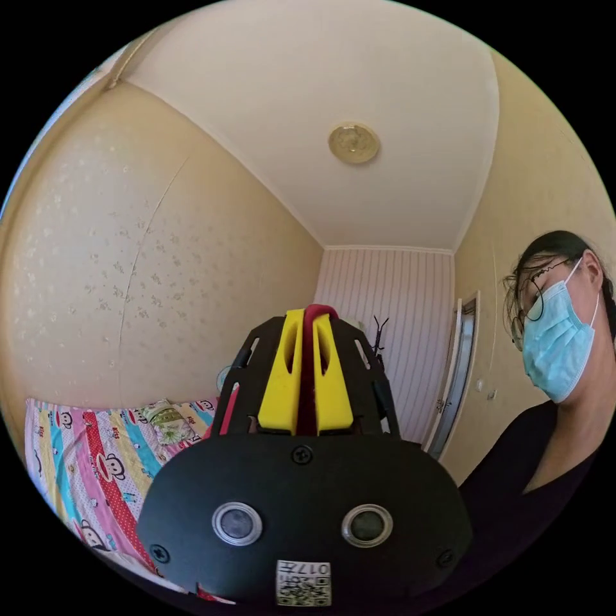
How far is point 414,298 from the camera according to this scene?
210.2 centimetres

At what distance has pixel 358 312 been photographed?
2405mm

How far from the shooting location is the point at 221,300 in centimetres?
148.1

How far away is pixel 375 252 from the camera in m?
2.407

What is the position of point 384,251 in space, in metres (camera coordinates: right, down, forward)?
(1.061, -0.896, 2.351)

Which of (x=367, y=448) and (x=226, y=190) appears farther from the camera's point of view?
(x=226, y=190)

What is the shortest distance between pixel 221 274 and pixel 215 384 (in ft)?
3.357

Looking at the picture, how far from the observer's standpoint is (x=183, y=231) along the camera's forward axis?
3.536 feet

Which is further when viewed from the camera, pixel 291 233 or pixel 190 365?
pixel 291 233

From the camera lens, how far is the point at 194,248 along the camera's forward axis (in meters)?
1.180

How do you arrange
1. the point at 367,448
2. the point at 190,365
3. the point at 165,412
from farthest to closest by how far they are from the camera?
1. the point at 190,365
2. the point at 165,412
3. the point at 367,448

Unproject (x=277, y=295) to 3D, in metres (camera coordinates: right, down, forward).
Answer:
(-0.376, -0.221, 2.080)

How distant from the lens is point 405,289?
216.5 cm

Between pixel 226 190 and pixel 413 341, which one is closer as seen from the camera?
pixel 226 190

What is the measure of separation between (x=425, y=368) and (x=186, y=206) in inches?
115.47

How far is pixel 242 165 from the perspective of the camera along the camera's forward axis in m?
1.343

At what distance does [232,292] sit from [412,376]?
2257mm

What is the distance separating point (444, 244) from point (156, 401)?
3.449m

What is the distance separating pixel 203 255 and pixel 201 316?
49.5cm

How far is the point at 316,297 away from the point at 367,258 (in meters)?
0.950

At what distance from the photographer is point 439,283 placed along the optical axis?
1.973m

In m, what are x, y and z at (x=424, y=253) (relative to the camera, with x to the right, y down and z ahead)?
(1.567, -0.837, 2.103)

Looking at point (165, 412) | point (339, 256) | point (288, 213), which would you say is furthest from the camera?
point (339, 256)
